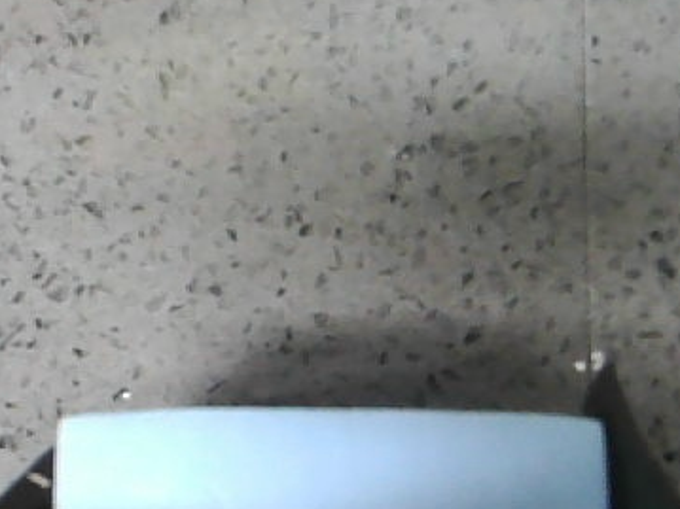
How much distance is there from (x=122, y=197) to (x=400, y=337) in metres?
0.06

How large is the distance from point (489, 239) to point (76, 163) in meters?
0.07

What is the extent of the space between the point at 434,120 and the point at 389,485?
8.6cm

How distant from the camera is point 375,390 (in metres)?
0.16

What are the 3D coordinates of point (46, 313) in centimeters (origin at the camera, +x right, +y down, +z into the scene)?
(-5.1, 1.0, 16.1)

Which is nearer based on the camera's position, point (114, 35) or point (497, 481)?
point (497, 481)

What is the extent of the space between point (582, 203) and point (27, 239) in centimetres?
9.8

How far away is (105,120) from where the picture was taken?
0.550 feet

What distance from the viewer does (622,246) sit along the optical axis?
0.16 metres

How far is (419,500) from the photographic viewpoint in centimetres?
9.8

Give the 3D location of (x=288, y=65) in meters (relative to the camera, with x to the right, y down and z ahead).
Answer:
(-0.009, -0.034, 0.170)

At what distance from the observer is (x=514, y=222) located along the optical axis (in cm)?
16.4

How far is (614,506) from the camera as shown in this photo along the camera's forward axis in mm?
97

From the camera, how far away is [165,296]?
0.531 ft

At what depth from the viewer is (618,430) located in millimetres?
154

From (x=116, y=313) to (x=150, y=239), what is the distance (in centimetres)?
1.4

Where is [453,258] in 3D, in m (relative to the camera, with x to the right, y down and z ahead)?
(0.020, 0.001, 0.163)

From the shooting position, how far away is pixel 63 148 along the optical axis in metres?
0.17

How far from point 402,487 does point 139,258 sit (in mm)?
81

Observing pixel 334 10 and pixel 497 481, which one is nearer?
pixel 497 481

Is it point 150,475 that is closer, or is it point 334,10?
point 150,475
